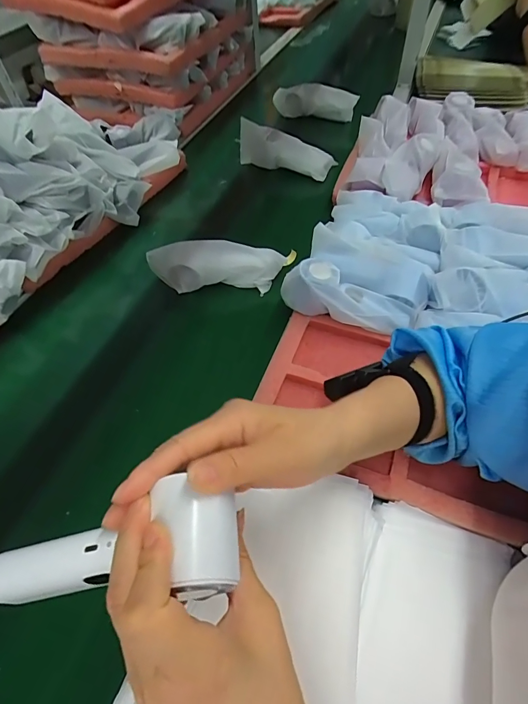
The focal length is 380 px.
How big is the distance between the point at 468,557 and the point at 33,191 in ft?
2.317

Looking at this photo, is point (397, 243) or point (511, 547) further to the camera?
point (397, 243)

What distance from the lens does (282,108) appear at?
2.949ft

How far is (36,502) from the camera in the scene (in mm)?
674

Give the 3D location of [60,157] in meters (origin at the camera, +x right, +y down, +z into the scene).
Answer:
(-0.321, -0.307, 0.595)

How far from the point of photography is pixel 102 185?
2.086ft

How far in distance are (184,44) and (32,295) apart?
61.0cm

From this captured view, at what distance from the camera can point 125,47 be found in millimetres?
757

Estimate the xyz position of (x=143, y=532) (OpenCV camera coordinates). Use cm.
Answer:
(-6.0, 9.0, 18.9)

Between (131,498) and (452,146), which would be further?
(452,146)

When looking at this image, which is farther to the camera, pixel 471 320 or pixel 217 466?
pixel 471 320

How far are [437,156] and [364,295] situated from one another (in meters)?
0.366

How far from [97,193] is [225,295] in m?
0.255

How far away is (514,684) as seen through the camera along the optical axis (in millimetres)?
233

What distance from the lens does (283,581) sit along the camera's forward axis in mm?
321

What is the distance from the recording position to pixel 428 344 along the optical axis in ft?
1.152

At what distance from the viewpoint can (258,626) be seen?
0.658 ft

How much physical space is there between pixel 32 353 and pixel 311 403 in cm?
46.6

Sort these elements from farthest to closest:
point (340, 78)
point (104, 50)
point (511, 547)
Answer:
point (340, 78) → point (104, 50) → point (511, 547)

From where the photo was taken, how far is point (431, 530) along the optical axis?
35.6 cm

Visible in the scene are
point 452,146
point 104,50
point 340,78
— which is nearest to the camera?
point 452,146

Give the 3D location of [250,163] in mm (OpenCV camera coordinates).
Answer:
(-28, -391, 782)

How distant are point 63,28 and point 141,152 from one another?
1.175 feet
